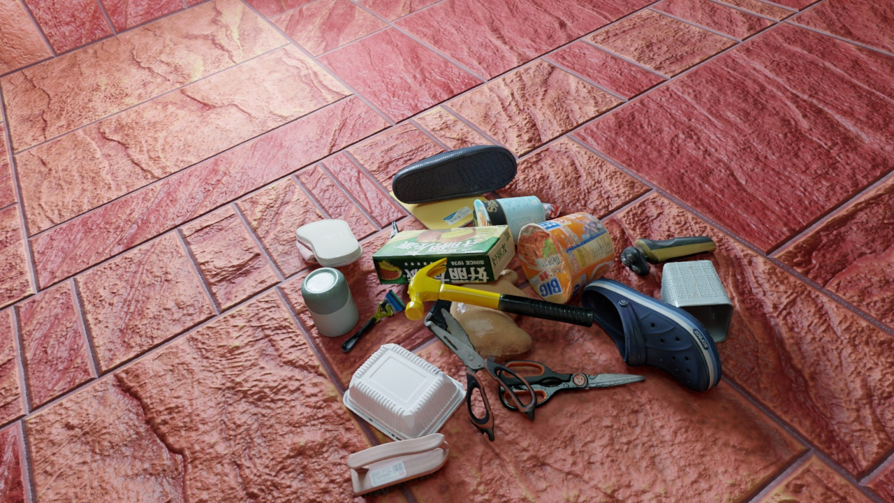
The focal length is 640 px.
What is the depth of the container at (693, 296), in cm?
103.8
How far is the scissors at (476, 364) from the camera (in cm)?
99.5
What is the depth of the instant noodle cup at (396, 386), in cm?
101.9
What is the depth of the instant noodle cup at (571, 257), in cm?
112.2
